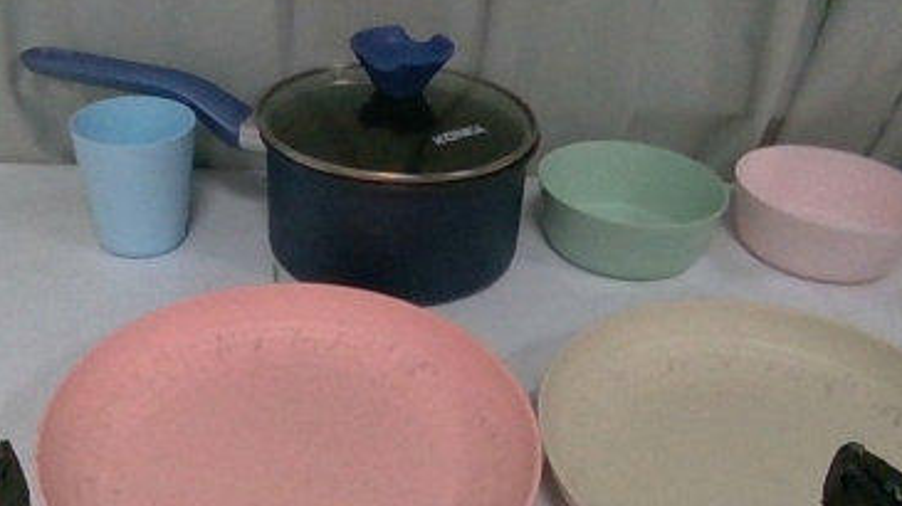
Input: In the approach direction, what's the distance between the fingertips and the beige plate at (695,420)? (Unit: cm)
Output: roughly 30.3 centimetres
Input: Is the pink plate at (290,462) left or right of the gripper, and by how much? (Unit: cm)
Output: left by 1.9 centimetres
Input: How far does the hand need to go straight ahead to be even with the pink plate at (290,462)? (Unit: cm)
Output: roughly 27.2 centimetres
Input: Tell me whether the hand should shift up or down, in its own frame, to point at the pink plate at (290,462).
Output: down
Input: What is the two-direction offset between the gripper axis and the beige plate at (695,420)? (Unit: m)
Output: right by 0.183 metres, down by 0.252 metres
